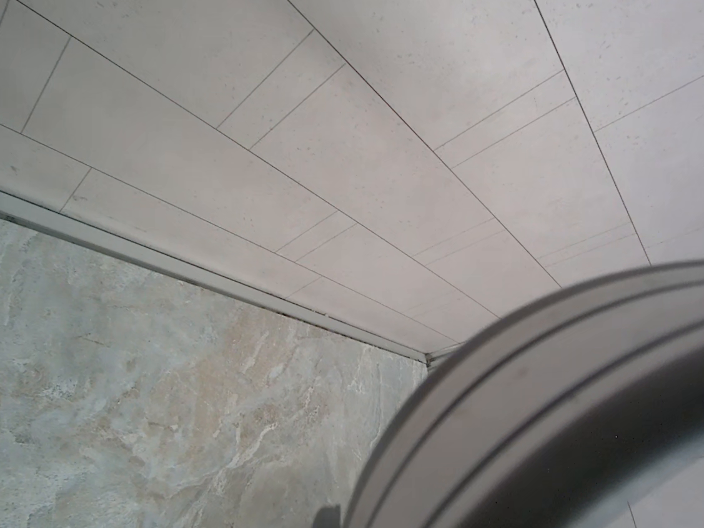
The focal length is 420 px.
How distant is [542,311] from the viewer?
69mm

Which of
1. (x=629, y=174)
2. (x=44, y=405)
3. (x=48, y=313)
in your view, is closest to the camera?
(x=44, y=405)

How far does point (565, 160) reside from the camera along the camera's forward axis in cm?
47.6

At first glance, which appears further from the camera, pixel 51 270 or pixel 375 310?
pixel 375 310

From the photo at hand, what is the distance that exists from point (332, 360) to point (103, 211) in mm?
398

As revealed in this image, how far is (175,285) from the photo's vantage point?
0.521 meters

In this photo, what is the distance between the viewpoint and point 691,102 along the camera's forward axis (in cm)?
42.0

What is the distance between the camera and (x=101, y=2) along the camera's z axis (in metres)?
0.296

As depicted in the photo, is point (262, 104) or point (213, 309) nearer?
point (262, 104)

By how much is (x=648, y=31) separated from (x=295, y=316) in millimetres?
539

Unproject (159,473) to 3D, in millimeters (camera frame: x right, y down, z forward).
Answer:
(-203, 207, 425)

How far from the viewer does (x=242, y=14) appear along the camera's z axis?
31.3cm

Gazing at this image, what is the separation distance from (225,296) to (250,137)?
0.240 m

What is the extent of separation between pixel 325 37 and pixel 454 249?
1.195ft

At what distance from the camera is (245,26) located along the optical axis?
32.1cm

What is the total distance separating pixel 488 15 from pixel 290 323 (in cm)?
46.6

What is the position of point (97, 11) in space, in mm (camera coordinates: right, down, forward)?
(-181, -166, 301)

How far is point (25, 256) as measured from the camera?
0.405 meters

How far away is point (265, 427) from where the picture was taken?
0.547 meters

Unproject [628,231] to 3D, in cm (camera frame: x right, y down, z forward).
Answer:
(39.3, -4.1, 61.1)

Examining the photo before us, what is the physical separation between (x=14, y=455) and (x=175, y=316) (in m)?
0.201

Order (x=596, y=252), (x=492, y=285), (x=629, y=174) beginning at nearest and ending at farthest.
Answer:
1. (x=629, y=174)
2. (x=596, y=252)
3. (x=492, y=285)

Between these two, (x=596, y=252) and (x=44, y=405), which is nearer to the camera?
(x=44, y=405)
